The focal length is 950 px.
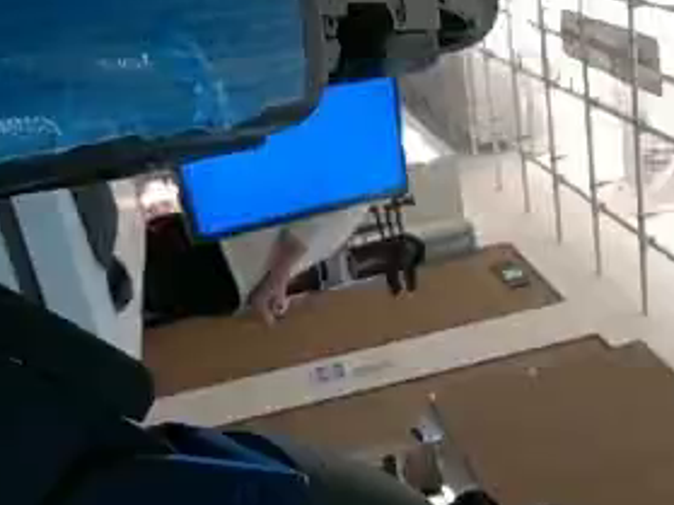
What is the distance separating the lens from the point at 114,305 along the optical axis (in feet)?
4.45

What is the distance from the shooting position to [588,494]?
3044 mm

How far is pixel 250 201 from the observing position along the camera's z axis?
4.954 feet

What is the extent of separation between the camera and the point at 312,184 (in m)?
1.52
